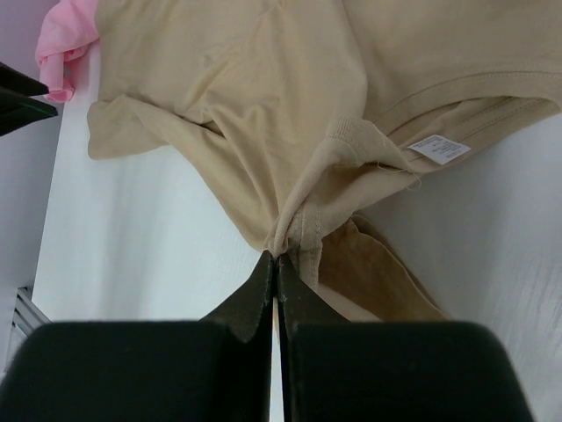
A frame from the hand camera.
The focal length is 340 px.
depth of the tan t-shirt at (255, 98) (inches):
14.2
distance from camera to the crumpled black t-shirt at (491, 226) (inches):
Crumpled black t-shirt not visible
